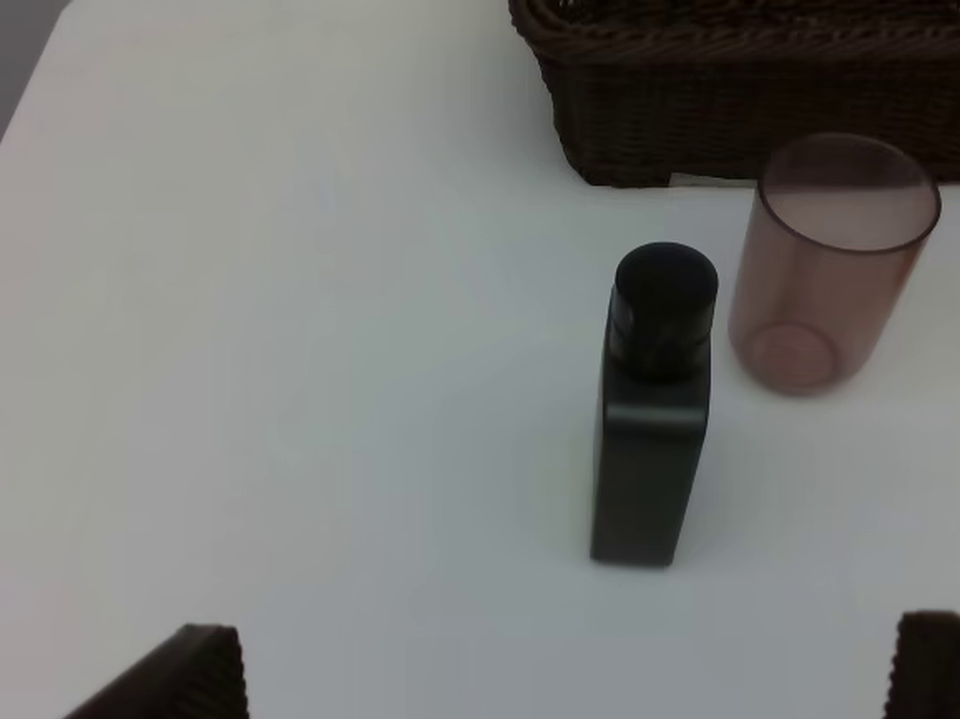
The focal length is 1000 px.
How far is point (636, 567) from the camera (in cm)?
38.5
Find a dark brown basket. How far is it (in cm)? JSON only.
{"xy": [666, 87], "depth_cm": 44.5}
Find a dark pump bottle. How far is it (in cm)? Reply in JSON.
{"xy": [655, 357], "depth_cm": 30.6}
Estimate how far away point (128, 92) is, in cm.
54.8
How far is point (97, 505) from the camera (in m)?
0.40
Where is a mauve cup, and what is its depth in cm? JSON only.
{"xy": [847, 211], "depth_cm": 40.0}
